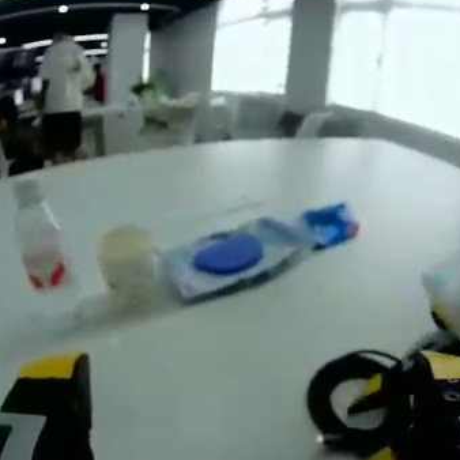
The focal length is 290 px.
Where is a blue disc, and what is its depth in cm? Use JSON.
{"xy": [232, 253], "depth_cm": 41.6}
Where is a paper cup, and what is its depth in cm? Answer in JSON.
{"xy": [128, 263], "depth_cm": 28.9}
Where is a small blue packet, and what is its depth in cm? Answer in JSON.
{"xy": [331, 225], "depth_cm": 52.5}
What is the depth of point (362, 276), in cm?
41.1
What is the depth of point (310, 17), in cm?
245.6
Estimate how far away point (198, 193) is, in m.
0.647
